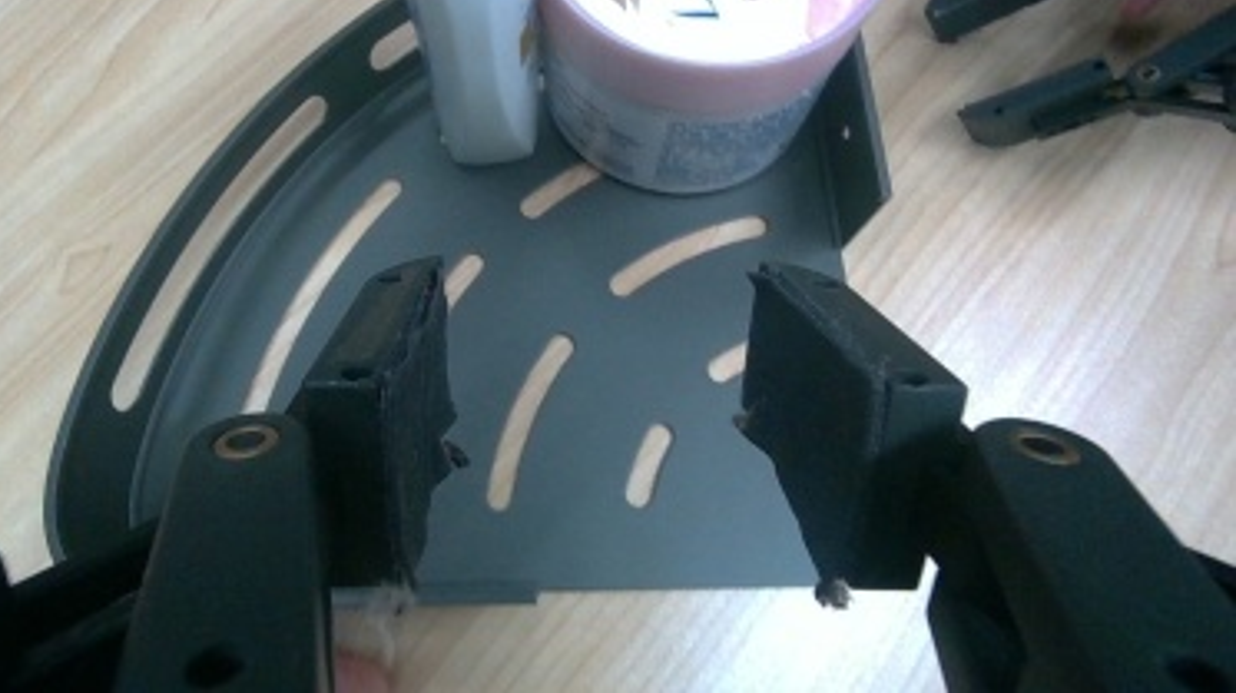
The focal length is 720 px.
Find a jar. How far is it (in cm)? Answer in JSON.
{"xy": [710, 11], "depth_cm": 18.1}
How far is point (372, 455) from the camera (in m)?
0.076
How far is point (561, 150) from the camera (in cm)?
24.9
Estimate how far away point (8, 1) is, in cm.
28.1
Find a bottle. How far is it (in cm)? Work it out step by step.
Location: (472, 31)
Edge pixels: (417, 32), (536, 27)
Size in the image = √((536 - 417)² + (32 - 27)²) = 119 px
Actual size ≈ 3.0 cm
Depth = focal length × actual size / size in the image = 720 × 3.0 / 119 = 18.2 cm
